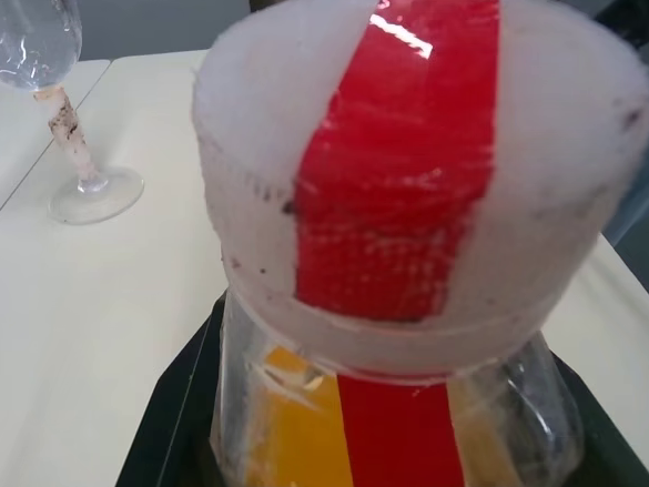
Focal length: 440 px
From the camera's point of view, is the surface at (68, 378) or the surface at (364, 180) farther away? surface at (68, 378)
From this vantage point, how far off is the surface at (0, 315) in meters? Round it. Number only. 0.25
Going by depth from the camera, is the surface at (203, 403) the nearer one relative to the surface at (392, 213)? yes
